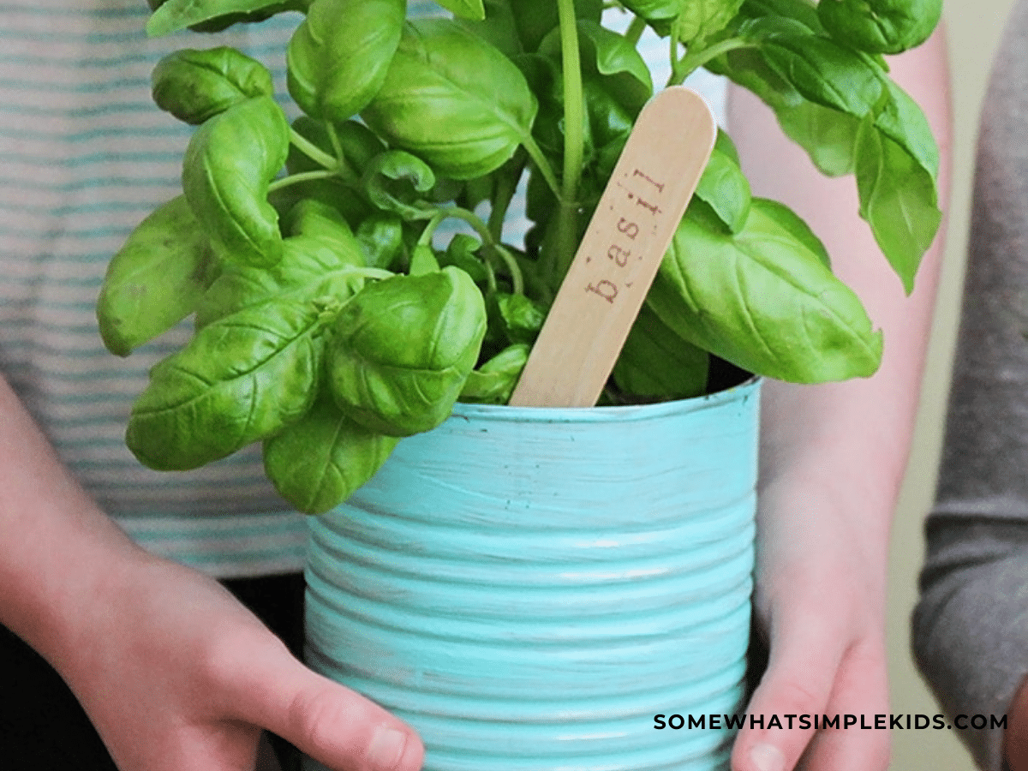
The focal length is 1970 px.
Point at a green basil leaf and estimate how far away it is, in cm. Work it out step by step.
Location: (764, 303)
Endpoints: (665, 256), (879, 359)
Size in pixels = √((879 - 665)² + (359 - 256)²) = 237 px
Real size ≈ 5.3 cm
Distance from the camera = focal length · real size / size in pixels = 1970 · 5.3 / 237 = 44.1 cm
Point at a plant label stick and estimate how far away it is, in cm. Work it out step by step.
Location: (621, 253)
Endpoints: (546, 404), (695, 92)
Size in pixels = √((695 - 546)² + (404 - 92)²) = 346 px
Real size ≈ 7.7 cm
Distance from the camera = focal length · real size / size in pixels = 1970 · 7.7 / 346 = 43.8 cm
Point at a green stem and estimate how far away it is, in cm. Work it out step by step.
Location: (704, 57)
Endpoints: (668, 78), (747, 40)
Size in pixels = √((747 - 668)² + (78 - 40)²) = 88 px
Real size ≈ 2.0 cm
Distance from the camera = focal length · real size / size in pixels = 1970 · 2.0 / 88 = 44.8 cm
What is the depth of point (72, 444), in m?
0.571
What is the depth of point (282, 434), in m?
0.433
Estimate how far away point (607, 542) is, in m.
0.445
